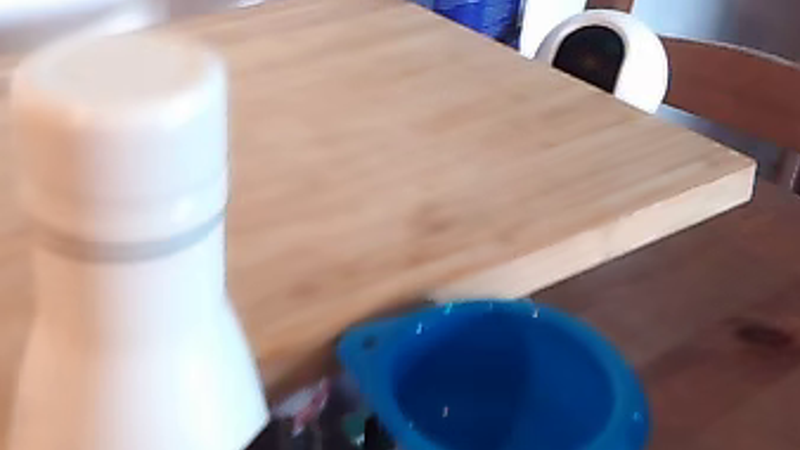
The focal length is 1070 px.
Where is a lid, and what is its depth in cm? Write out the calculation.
Location: (117, 110)
Opposite edges: (15, 137), (226, 137)
Apparent size = 226 - 15 = 211 px
Physical size: about 4.1 cm
Depth = focal length * physical size / apparent size = 1070 * 4.1 / 211 = 20.8 cm
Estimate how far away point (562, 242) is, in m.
0.41
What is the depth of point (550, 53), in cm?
65.9
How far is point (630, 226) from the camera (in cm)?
42.9
